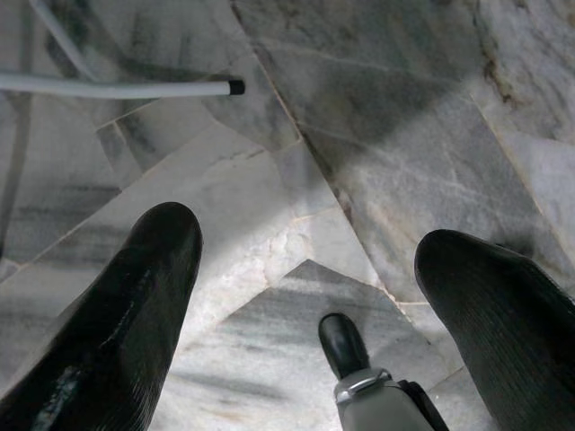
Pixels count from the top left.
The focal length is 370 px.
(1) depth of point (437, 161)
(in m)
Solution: 0.675 m
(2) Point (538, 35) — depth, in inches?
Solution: 27.1 in
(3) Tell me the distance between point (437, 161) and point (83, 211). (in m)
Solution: 0.681 m
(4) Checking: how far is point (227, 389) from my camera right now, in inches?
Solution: 26.2 in
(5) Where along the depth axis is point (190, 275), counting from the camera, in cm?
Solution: 9.8 cm
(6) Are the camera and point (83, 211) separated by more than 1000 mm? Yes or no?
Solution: No
